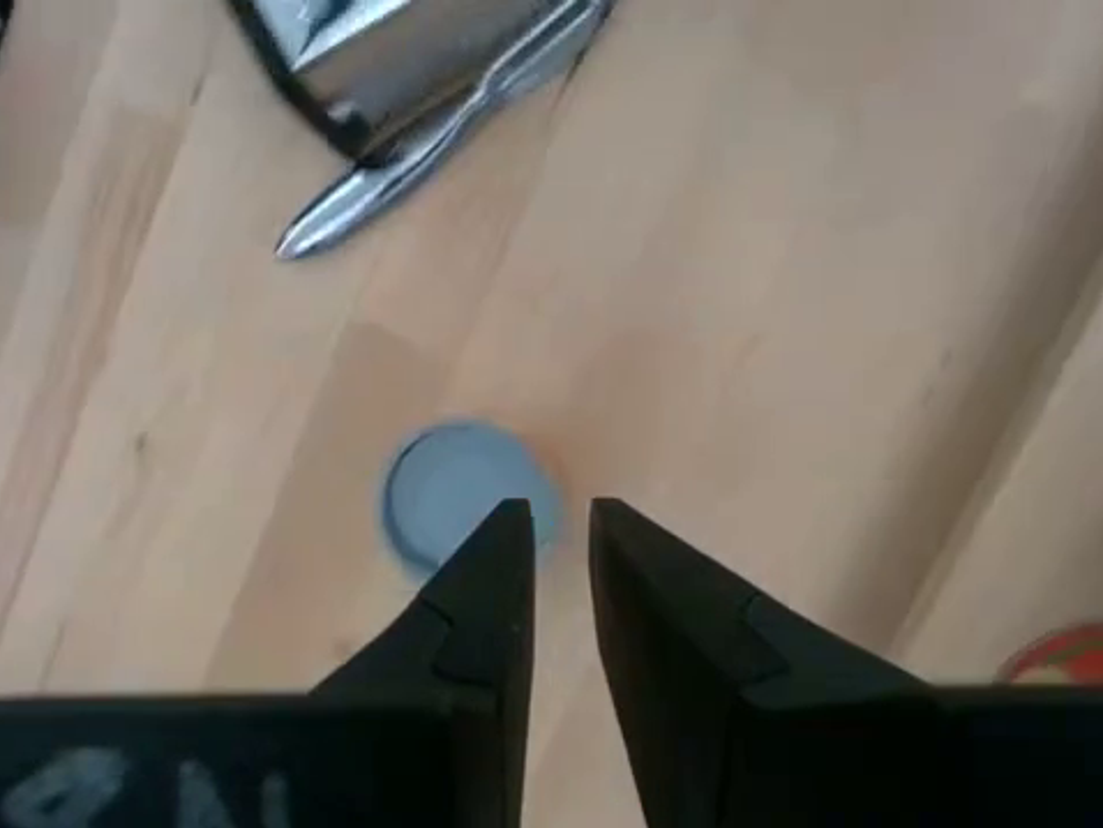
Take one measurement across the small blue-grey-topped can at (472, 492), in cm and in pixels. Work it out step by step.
Real span ≈ 6.1 cm
Edges: (380, 512), (547, 476)
Span in the image = sqrt((547 - 380)^2 + (512 - 476)^2) = 171 px
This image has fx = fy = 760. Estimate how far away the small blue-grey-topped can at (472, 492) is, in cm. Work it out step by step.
Distance = focal length * real span / span in the image = 760 * 6.1 / 171 = 27.1 cm
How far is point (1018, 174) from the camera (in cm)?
25.5
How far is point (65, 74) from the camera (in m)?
0.31
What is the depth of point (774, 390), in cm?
27.3
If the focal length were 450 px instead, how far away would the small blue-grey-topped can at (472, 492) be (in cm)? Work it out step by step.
Distance = focal length * real span / span in the image = 450 * 6.1 / 171 = 16.1 cm
